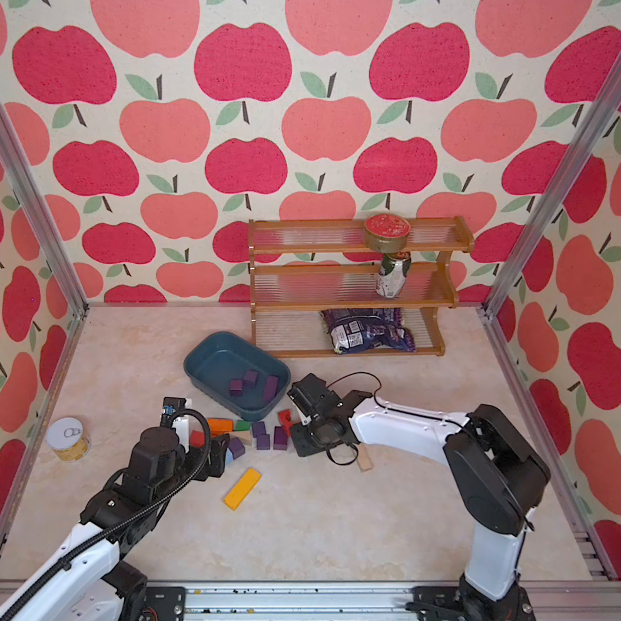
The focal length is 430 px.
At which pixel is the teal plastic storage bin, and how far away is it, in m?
(227, 368), 1.087 m
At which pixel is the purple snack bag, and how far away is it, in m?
(350, 330), 1.073 m
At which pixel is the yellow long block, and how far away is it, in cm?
(242, 490), 89.2 cm
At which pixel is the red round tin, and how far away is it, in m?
(385, 233), 0.912 m
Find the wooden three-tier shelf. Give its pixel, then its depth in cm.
(321, 288), 122.0 cm
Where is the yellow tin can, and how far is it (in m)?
(67, 435), 0.912 m
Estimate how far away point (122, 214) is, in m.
1.050
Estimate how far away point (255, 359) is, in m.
1.089
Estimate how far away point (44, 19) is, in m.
0.756
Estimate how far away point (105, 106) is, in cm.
87.1
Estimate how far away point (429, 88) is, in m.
0.855
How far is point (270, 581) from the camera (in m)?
0.793
